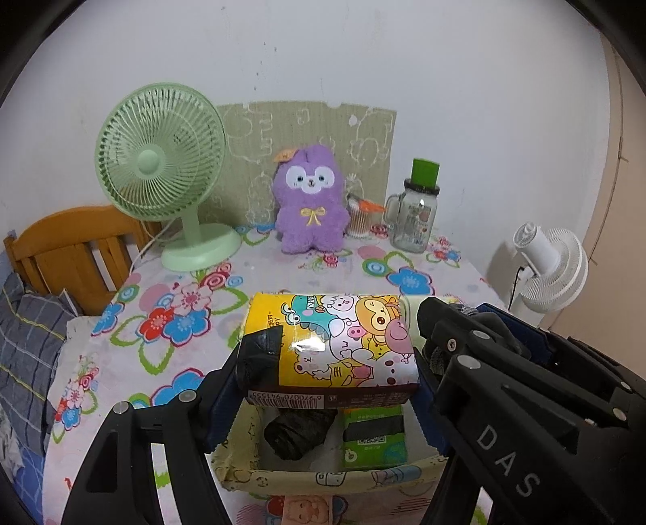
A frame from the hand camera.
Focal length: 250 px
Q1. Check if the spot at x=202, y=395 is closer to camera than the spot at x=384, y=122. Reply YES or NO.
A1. YES.

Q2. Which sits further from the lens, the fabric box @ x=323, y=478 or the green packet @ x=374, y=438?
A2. green packet

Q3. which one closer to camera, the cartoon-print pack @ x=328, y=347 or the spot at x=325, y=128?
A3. cartoon-print pack @ x=328, y=347

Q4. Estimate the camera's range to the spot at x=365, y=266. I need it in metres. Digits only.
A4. 0.433

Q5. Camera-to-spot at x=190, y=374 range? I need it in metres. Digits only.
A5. 0.240

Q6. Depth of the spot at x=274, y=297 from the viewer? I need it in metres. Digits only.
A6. 0.111

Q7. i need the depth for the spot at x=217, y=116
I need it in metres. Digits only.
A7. 0.256

